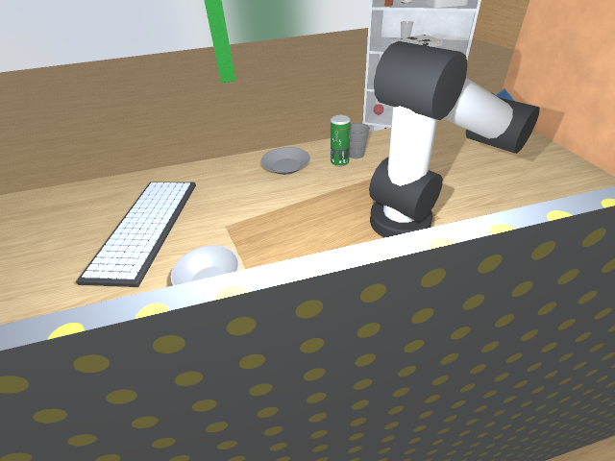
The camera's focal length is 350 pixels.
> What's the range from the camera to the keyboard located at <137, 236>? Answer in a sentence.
I'd estimate 79.9 cm.
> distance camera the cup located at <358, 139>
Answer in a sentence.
It's 99.0 cm away.
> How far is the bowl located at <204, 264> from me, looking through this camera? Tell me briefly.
About 73.5 cm.
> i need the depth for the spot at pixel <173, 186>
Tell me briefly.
Somewhere near 94.5 cm.
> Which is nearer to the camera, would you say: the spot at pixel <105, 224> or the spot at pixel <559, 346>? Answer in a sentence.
The spot at pixel <559, 346> sits closer.
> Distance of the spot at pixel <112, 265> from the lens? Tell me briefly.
Estimated at 73.4 cm.
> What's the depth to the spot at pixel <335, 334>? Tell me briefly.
Around 28.2 cm.
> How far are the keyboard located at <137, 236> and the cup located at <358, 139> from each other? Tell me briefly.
Roughly 62.2 cm in a straight line.
